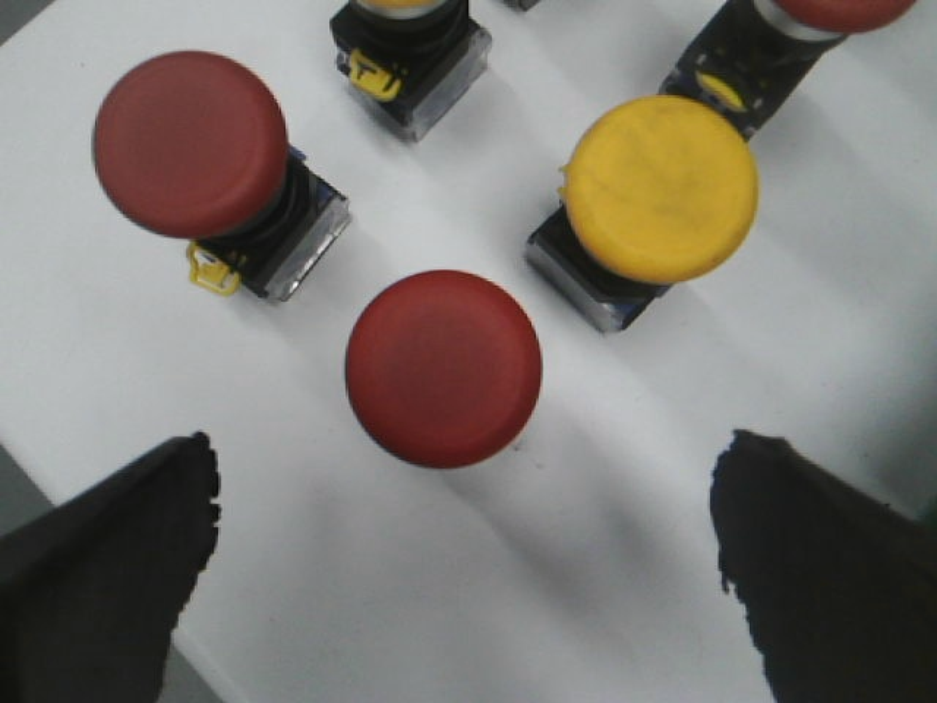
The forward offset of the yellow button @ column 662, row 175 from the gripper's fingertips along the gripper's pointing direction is five centimetres.
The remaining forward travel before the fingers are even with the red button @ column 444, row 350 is three centimetres.
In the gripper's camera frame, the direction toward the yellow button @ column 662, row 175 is up.
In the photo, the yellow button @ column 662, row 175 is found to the right of the gripper.
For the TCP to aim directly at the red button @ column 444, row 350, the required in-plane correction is zero centimetres to the left and two centimetres up.
